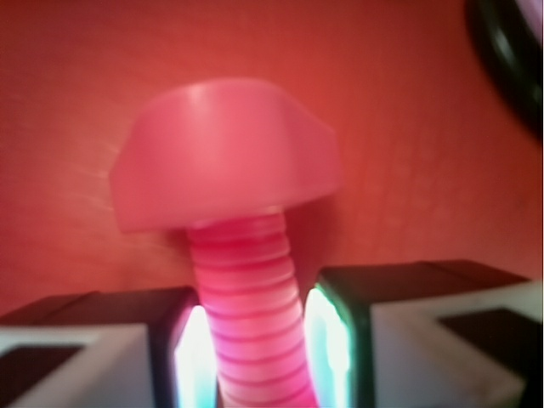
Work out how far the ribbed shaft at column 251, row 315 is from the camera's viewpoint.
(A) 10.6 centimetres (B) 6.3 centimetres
(B) 6.3 centimetres

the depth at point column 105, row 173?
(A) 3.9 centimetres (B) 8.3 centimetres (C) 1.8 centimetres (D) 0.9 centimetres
(B) 8.3 centimetres

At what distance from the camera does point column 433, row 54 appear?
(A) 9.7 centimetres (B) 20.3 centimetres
(A) 9.7 centimetres

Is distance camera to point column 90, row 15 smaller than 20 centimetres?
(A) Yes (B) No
(A) Yes

